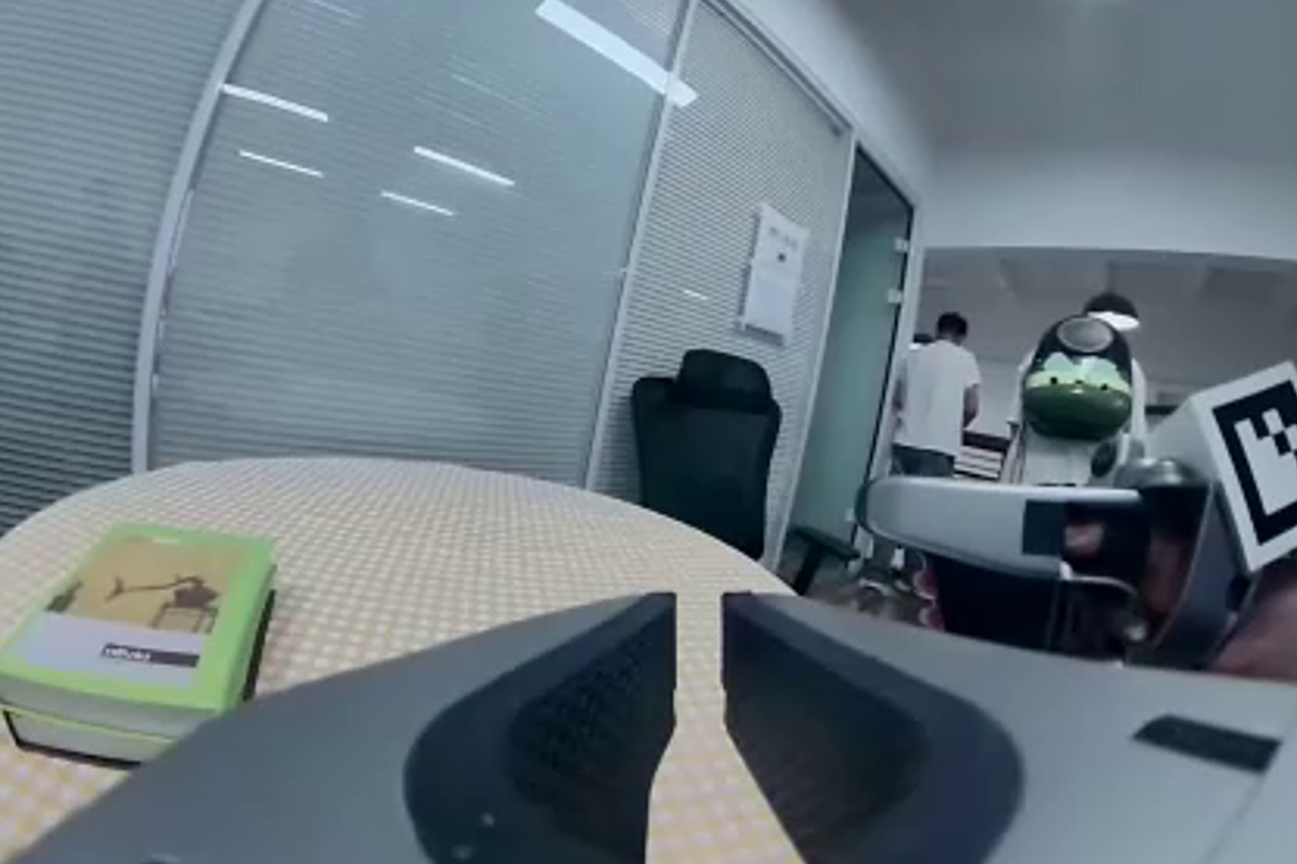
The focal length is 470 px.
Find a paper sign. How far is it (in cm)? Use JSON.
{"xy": [771, 276], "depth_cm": 177.3}
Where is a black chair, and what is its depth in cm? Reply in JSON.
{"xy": [706, 450], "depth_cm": 140.3}
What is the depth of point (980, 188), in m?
2.516
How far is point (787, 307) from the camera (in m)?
1.864
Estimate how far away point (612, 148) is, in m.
1.262
